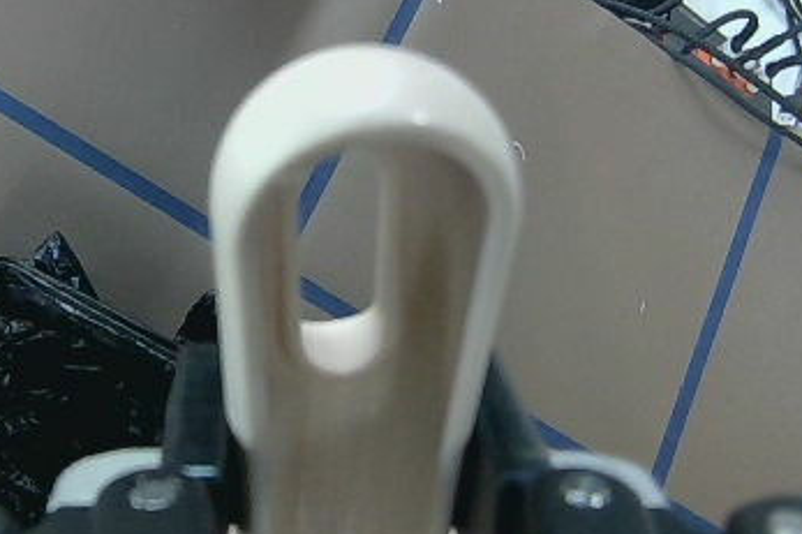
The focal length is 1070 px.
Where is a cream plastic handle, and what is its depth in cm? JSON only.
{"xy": [350, 410], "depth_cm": 15.0}
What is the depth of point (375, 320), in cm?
14.8
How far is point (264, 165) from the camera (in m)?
0.113
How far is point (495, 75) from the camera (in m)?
0.628
